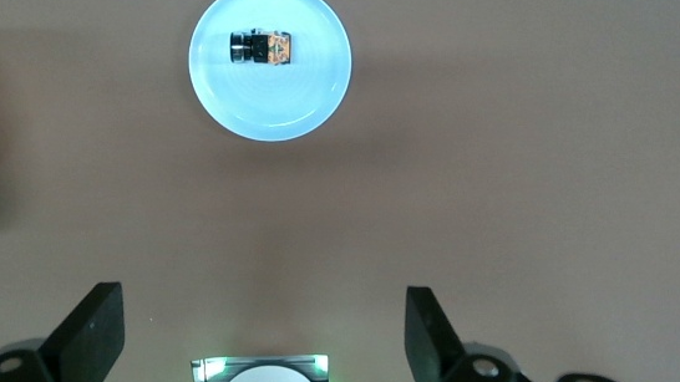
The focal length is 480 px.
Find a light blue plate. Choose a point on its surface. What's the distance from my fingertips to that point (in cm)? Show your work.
Where the fingertips would meet: at (269, 298), depth ≈ 16.4 cm
Light blue plate: at (265, 102), depth ≈ 58.0 cm
Ahead = object depth - fingertip depth = 58.0 - 16.4 = 41.6 cm
Right of the fingertips ≈ -3.1 cm
Down from the fingertips ≈ -8.4 cm
Distance = √(ahead² + right² + down²) = √(41.6² + (-3.1)² + (-8.4)²) = 42.6 cm
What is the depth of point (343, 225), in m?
0.63
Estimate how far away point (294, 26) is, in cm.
55.4
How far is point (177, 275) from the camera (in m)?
0.65
